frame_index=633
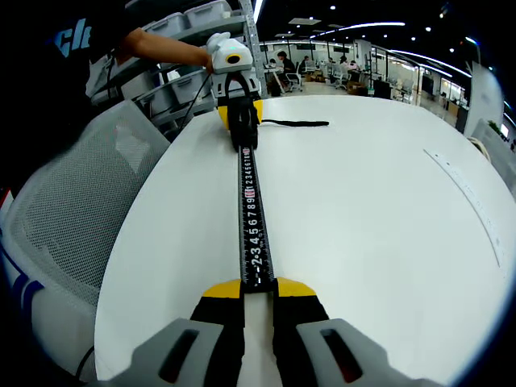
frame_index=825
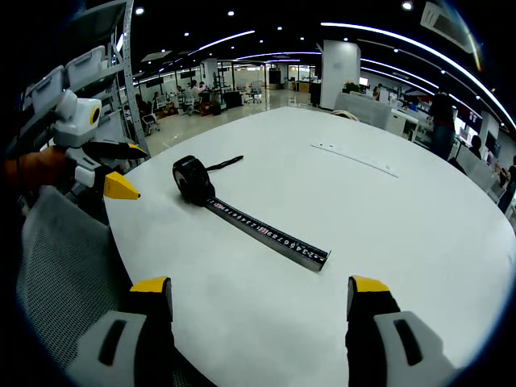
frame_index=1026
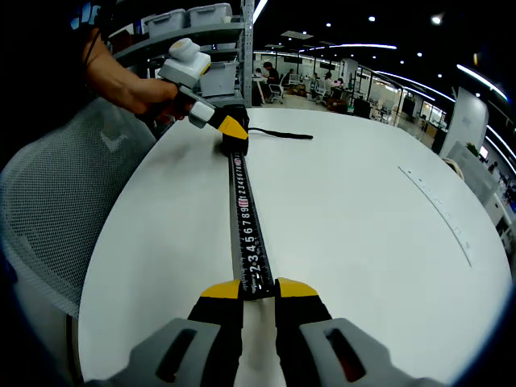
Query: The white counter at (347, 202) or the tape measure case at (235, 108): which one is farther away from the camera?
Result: The tape measure case.
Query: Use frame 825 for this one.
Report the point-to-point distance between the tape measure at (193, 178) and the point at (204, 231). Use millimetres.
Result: Approx. 93 millimetres.
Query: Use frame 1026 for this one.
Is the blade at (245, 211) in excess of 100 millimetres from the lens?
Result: Yes.
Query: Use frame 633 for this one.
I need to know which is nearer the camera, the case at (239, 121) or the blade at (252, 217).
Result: The blade.
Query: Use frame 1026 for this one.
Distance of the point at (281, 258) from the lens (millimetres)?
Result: Approx. 151 millimetres.
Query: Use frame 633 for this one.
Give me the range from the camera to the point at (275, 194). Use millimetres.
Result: Approx. 194 millimetres.
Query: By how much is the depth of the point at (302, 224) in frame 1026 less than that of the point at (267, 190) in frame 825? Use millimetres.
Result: 160 millimetres.
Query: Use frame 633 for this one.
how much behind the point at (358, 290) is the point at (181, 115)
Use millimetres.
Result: Approx. 851 millimetres.
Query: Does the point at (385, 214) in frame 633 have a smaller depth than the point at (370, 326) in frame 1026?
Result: No.
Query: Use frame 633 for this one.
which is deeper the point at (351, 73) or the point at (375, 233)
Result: The point at (351, 73).
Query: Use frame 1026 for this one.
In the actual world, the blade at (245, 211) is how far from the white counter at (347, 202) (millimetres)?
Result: Approx. 136 millimetres.
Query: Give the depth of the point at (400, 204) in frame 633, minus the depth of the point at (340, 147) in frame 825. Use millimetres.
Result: -348 millimetres.
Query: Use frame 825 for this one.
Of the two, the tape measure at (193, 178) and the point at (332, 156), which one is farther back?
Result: The point at (332, 156).
